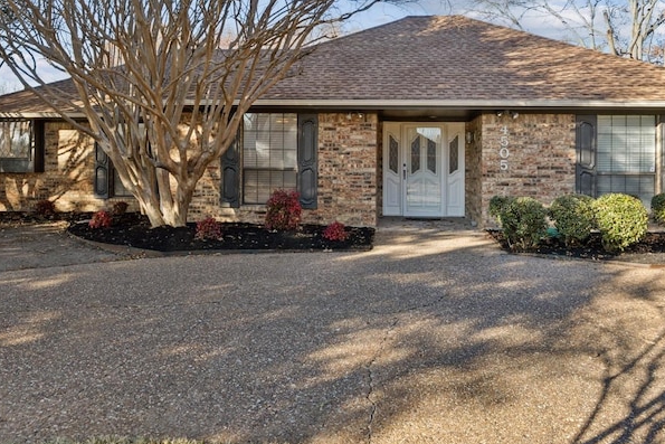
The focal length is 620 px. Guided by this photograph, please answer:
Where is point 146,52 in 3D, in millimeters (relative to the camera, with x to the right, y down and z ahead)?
(-2603, -2406, 8752)

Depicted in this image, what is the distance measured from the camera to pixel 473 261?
799 centimetres

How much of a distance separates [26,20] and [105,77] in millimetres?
1665

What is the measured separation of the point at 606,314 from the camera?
5.57m

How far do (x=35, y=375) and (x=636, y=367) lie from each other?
416cm

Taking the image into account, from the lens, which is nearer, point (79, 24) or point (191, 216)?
point (79, 24)

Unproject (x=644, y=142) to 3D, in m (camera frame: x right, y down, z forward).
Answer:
(5.77, -1.47, 11.15)

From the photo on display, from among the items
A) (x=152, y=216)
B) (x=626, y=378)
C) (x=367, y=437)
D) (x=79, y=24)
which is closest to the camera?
(x=367, y=437)

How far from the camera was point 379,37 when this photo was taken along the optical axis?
14228 millimetres

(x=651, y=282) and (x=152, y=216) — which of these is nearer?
(x=651, y=282)

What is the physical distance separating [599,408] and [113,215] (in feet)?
31.4

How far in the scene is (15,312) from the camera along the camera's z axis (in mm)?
5843

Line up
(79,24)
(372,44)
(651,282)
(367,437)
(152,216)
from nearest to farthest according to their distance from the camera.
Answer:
(367,437), (651,282), (79,24), (152,216), (372,44)

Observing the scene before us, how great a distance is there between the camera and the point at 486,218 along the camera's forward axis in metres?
11.3

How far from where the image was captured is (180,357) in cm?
468

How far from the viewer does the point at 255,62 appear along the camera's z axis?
30.8 feet

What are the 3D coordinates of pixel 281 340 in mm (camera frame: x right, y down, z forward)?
(-391, 912, 5015)

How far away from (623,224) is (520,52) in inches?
236

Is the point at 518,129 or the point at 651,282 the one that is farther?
the point at 518,129

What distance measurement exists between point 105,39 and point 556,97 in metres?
7.40

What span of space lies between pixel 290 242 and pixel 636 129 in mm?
6773

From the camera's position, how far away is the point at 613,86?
11.2 metres

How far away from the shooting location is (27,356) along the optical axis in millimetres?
4751
